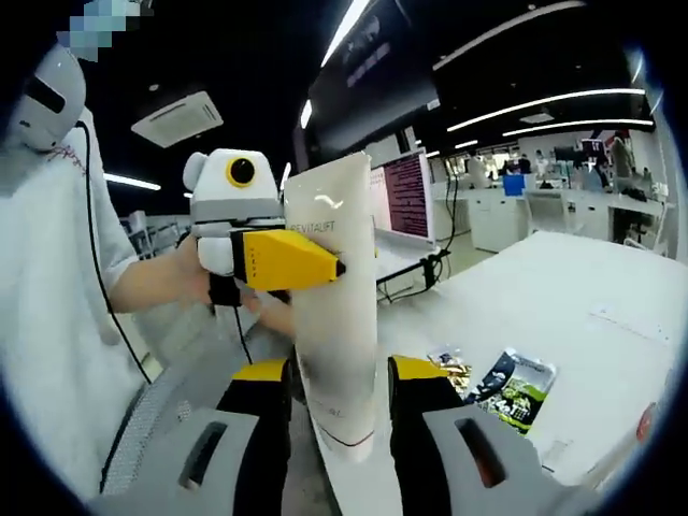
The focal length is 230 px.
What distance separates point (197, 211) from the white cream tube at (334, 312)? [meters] 0.138 m
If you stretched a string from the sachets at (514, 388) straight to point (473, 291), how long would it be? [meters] 0.345 m
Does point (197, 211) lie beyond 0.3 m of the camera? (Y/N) N
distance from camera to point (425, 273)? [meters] 0.735 m
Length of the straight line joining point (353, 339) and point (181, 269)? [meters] 0.186 m
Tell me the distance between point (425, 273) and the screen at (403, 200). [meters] 0.278 m
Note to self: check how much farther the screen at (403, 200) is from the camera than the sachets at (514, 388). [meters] 0.375 m
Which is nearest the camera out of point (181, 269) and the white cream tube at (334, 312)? the white cream tube at (334, 312)
